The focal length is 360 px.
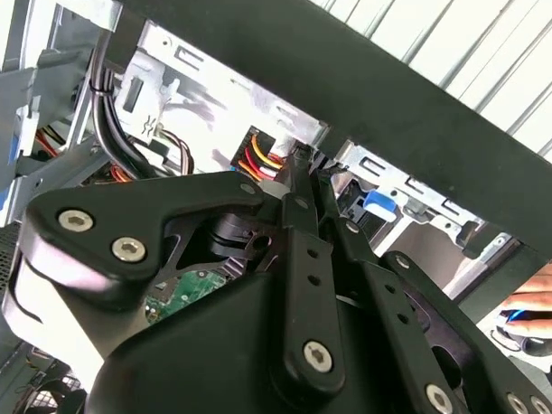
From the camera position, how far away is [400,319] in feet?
0.279

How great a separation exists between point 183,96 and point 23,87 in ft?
0.585

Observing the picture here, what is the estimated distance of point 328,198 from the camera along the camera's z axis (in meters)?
0.143

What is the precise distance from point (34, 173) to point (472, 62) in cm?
33.4

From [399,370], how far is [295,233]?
41 mm

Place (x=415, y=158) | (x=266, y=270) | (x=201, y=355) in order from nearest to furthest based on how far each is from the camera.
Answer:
1. (x=201, y=355)
2. (x=266, y=270)
3. (x=415, y=158)

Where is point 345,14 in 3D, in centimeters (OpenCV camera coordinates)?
(5.6, -15.5, 28.6)

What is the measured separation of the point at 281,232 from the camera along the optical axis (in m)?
0.101

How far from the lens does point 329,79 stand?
142 millimetres

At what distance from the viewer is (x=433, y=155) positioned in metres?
0.154

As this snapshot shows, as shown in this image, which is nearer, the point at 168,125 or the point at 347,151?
the point at 347,151

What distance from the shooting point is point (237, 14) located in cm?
13.3

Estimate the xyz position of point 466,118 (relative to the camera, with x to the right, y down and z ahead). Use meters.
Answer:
(0.079, -0.036, 0.146)

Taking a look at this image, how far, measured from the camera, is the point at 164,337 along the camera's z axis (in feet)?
0.200

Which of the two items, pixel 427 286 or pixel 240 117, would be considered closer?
pixel 427 286

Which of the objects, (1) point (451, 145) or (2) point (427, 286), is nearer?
(2) point (427, 286)

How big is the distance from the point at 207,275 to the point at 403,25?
301 millimetres

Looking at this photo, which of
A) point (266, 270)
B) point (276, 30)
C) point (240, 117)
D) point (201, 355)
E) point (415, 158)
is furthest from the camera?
point (240, 117)

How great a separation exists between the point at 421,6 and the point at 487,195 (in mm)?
198

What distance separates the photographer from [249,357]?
2.55 inches

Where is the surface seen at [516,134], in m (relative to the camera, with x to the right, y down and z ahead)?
(0.221, -0.067, 0.324)

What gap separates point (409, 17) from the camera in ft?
0.939

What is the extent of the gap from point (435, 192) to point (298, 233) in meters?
0.098
